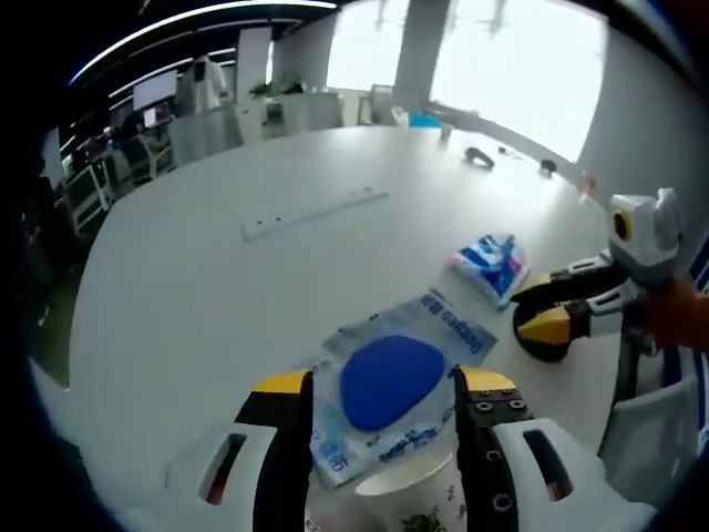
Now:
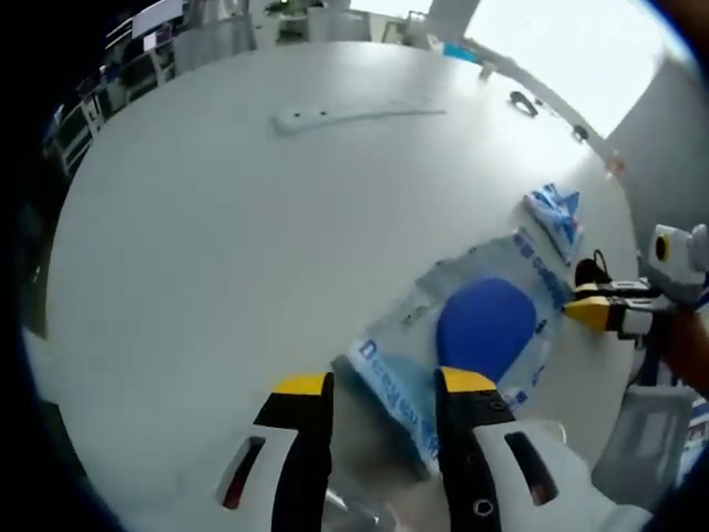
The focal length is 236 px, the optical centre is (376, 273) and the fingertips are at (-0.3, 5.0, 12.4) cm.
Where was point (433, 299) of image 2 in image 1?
[337, 355]
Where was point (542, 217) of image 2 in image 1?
[465, 272]
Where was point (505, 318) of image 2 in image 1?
[405, 367]
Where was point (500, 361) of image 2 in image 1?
[398, 407]
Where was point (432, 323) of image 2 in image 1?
[337, 374]
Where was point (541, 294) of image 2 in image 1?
[453, 342]
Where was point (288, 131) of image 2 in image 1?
[250, 238]
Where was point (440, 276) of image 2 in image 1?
[343, 339]
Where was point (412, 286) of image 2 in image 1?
[320, 346]
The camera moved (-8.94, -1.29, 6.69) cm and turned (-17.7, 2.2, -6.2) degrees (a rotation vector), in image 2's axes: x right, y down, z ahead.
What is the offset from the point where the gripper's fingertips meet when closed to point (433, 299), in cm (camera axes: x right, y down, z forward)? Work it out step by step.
In image 1: (337, 355)
Lens distortion: small
With the camera's turn undone = (337, 355) rotated by (17.7, -2.2, 6.2) degrees = (325, 275)
Disparity in x = 325 - 433 = -108 px
Pixels from centre = 325 - 376 = -51 px
Depth = (focal length * move right - pixels from centre * move ahead) / disparity = (236 * (-8.94) - (-51) * 6.69) / (-108) = (-2109.84 - (-341.19)) / (-108) = -1768.65 / (-108) = 16.4 cm
Right of the camera ≈ 4.1 cm
Down from the camera ≈ 1.9 cm
From the fingertips = (right, down, depth) - fingertips = (4.1, 1.9, 16.4) - (-0.3, 5.0, 12.4) = (4.4, -3.1, 4.0) cm
If I closed now, would that point be between the fingertips? no
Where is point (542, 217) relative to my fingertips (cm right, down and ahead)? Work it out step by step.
In image 1: (465, 272)
Lens distortion: too large to triangulate
Depth ≈ 23.4 cm
Right of the camera ≈ 20.6 cm
Down from the camera ≈ -6.9 cm
From the fingertips = (right, down, depth) - fingertips = (20.6, -6.9, 23.4) - (-0.3, 5.0, 12.4) = (20.9, -11.9, 11.0) cm
If I closed now, would that point be between the fingertips? no
